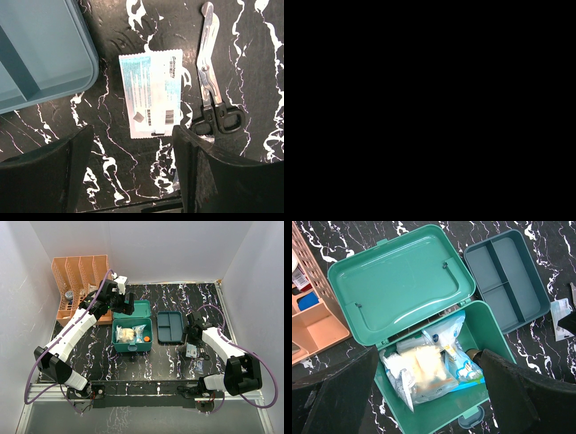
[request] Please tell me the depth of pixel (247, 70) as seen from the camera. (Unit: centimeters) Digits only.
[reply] 17.4
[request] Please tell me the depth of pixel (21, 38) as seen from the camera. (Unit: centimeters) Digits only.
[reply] 15.8
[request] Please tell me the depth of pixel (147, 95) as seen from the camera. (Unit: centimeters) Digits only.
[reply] 18.3
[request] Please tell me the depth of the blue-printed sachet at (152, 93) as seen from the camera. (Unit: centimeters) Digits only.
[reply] 18.3
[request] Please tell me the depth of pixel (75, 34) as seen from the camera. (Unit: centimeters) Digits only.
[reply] 15.7
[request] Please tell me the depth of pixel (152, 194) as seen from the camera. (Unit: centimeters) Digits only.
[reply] 27.3
